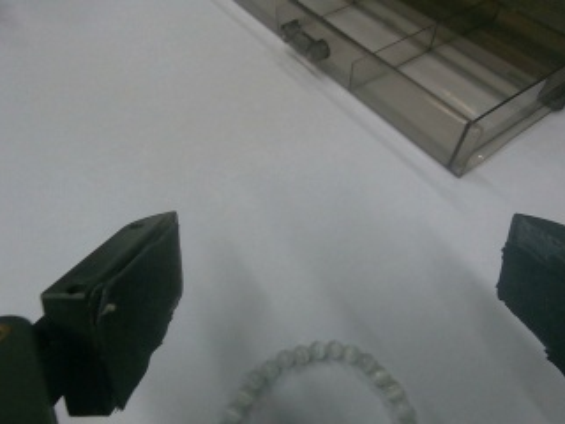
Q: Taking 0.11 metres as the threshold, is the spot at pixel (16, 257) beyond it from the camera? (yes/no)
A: yes
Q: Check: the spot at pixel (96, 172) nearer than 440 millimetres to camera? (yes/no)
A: yes
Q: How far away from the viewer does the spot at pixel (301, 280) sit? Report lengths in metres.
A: 0.150 metres
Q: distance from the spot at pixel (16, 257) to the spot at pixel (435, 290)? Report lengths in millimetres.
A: 167 millimetres
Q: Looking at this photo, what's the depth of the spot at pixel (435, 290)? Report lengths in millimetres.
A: 146 millimetres
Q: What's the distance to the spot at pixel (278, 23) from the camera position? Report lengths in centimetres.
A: 24.3 centimetres
